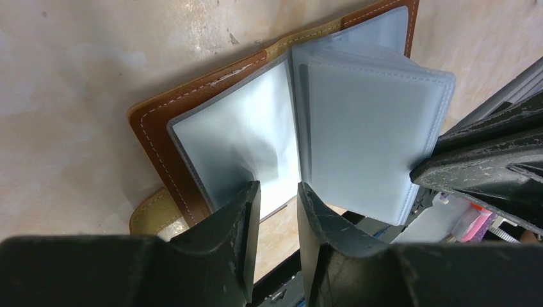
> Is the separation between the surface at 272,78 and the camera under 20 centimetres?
Yes.
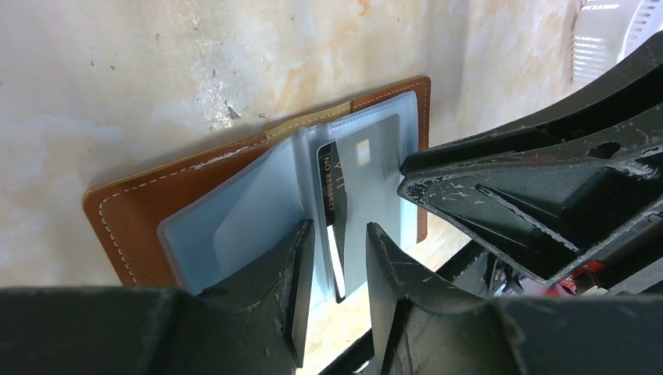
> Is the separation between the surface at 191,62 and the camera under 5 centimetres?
No.
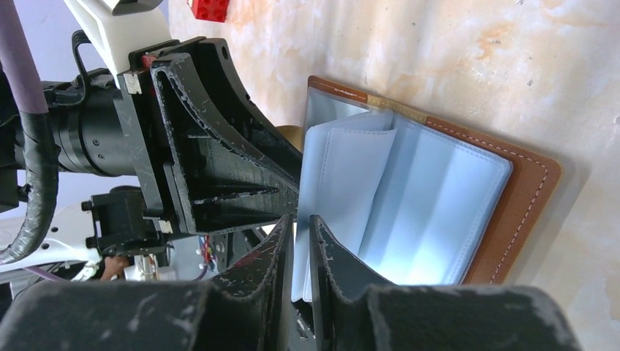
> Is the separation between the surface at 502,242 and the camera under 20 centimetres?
Yes.
